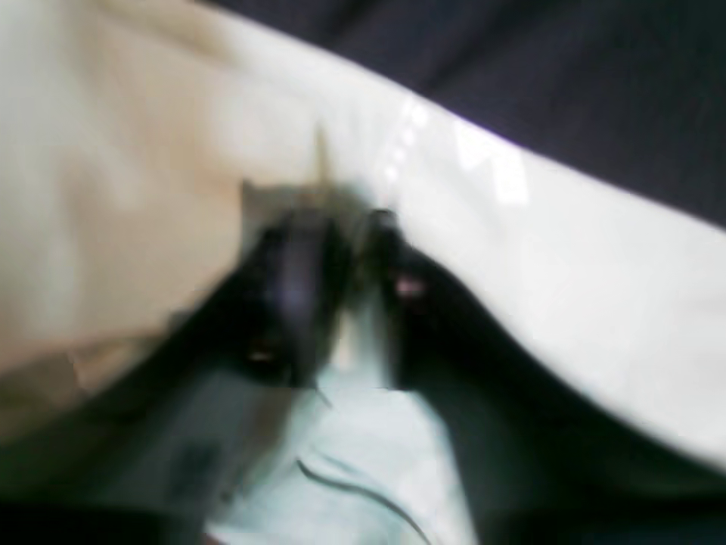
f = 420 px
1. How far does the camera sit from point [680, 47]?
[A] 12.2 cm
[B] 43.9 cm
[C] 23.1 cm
A
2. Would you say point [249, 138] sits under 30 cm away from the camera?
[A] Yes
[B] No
A
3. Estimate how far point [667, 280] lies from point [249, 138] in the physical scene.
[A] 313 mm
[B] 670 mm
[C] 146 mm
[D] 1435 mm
C
